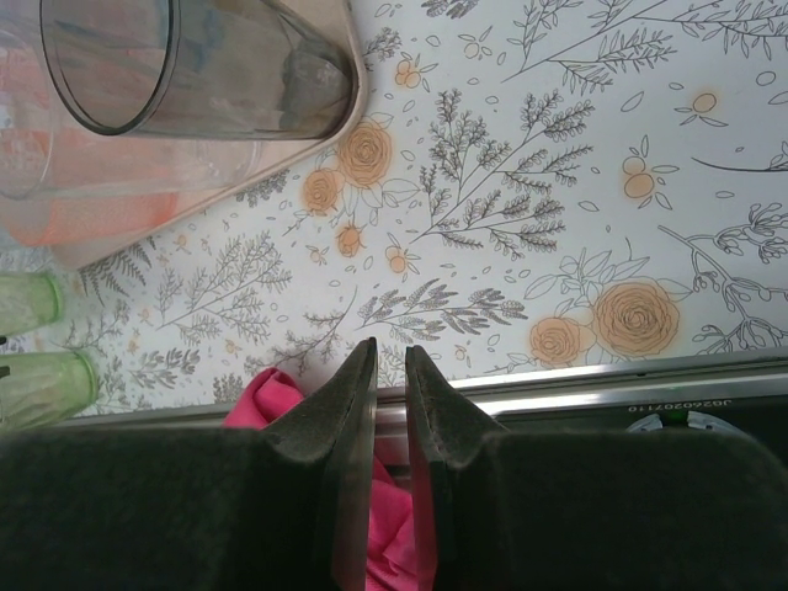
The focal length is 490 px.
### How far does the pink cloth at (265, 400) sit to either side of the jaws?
Left by 8.5 centimeters

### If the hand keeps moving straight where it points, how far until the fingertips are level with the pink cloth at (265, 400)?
Roughly 7.0 centimeters

